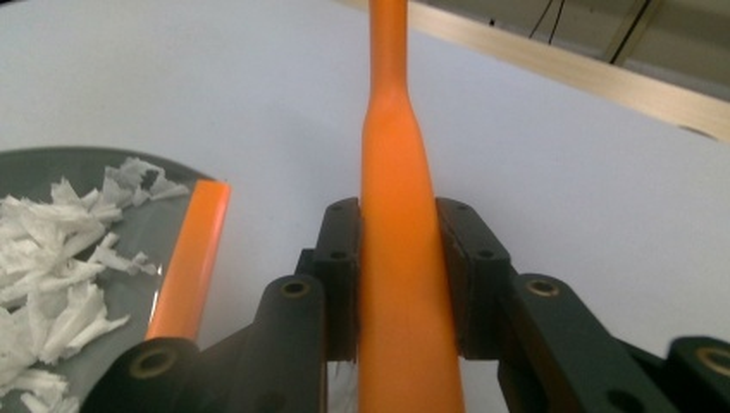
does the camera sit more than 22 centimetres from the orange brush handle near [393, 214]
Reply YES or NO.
NO
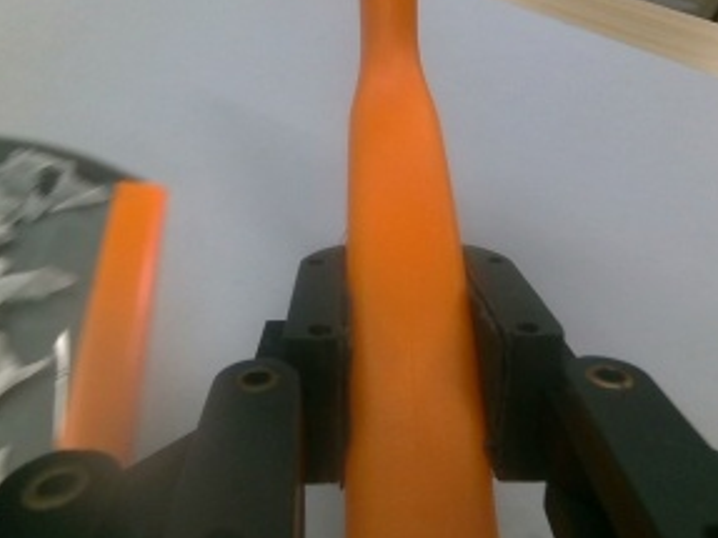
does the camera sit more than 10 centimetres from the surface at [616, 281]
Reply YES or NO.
YES
